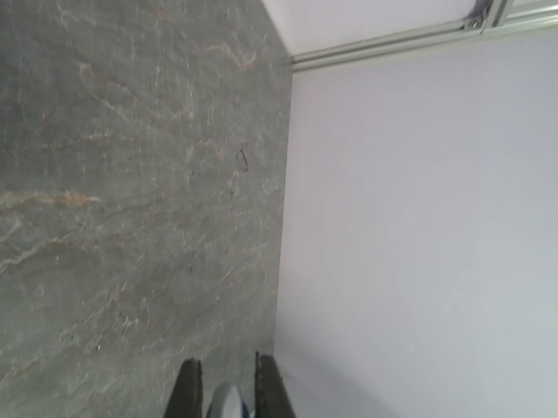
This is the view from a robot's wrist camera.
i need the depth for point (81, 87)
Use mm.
222 millimeters
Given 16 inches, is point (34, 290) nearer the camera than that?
Yes
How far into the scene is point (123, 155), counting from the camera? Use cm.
26.8 centimeters
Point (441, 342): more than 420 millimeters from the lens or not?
Yes
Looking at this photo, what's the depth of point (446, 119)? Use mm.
712 millimeters
